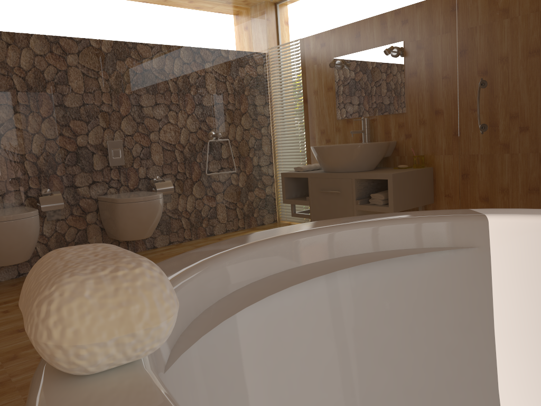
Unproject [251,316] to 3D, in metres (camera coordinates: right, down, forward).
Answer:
(-0.03, 0.17, 0.68)

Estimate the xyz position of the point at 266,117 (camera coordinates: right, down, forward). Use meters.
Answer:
(-0.04, -0.85, 4.68)

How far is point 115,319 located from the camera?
1.01 ft

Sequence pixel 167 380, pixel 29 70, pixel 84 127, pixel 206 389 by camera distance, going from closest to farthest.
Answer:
pixel 167 380
pixel 206 389
pixel 29 70
pixel 84 127

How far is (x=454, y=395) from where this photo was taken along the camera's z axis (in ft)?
2.70

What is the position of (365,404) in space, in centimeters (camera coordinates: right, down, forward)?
(16, 34, 80)

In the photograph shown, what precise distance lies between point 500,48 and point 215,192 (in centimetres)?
268

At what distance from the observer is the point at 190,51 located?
13.5 ft

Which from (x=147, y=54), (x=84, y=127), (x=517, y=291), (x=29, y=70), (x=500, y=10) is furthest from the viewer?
(x=147, y=54)

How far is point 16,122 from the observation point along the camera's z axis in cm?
327

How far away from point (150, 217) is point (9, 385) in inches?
69.9

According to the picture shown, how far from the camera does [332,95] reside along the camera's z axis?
161 inches

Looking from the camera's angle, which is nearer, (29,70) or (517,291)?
(517,291)

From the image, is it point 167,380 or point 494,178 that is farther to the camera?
point 494,178

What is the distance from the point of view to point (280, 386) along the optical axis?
0.71 m

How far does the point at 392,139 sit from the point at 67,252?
3523 mm

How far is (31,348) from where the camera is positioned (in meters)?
2.10

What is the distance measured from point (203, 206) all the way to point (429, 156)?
6.56ft

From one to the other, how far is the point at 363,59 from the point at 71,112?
2.30 meters

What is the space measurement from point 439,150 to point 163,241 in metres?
2.35

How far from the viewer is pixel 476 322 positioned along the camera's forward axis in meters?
0.82

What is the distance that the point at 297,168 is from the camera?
397cm

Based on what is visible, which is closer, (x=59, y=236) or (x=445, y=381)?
(x=445, y=381)
